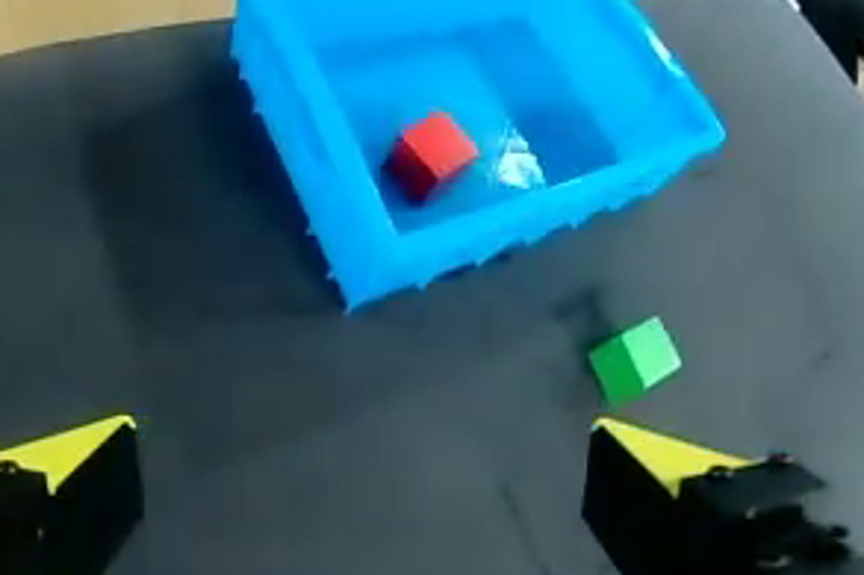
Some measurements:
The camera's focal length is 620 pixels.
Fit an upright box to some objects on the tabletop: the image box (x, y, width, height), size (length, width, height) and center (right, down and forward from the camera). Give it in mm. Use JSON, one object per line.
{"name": "green cube", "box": [590, 318, 91, 86], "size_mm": [31, 29, 30], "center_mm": [99, 40, 298]}

